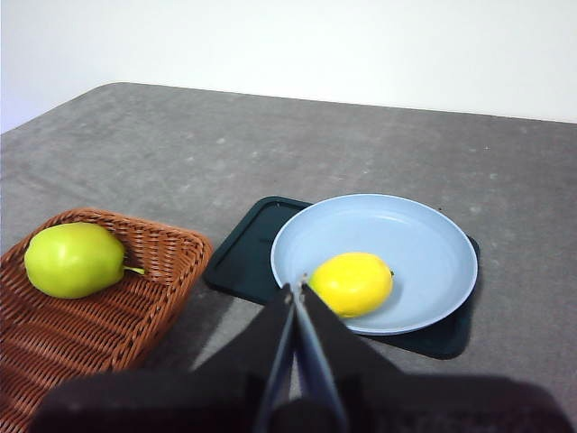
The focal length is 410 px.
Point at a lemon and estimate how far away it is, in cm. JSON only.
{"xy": [352, 283], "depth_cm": 33.9}
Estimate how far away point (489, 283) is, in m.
0.399
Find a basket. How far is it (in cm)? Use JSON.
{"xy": [161, 249], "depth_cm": 40.7}
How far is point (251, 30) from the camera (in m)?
0.763
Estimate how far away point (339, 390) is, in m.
0.070
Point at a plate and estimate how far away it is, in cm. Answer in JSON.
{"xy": [433, 234], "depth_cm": 43.2}
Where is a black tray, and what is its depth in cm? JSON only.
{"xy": [248, 244], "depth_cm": 46.4}
